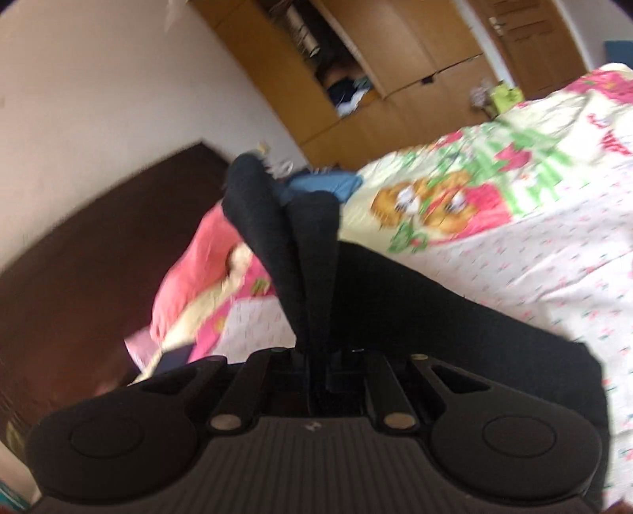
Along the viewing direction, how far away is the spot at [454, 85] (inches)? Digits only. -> 63.0
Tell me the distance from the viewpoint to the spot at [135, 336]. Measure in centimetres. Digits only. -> 79.6
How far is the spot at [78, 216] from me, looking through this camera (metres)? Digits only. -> 0.788
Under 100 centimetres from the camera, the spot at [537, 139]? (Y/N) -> Y
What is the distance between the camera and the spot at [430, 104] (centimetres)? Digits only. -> 175.5
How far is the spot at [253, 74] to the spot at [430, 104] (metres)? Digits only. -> 1.417
